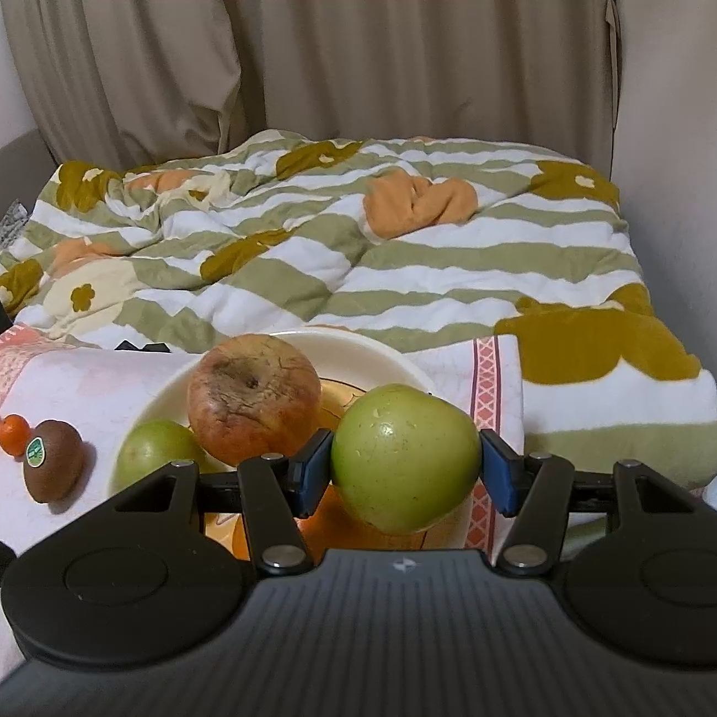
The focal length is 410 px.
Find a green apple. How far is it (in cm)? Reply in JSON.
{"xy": [404, 456], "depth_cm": 11.2}
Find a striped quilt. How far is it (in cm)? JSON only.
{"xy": [413, 245], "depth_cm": 70.6}
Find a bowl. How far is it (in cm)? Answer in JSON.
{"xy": [352, 364], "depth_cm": 24.3}
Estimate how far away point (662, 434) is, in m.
0.309
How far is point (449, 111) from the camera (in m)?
1.128
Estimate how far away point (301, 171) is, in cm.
98.7
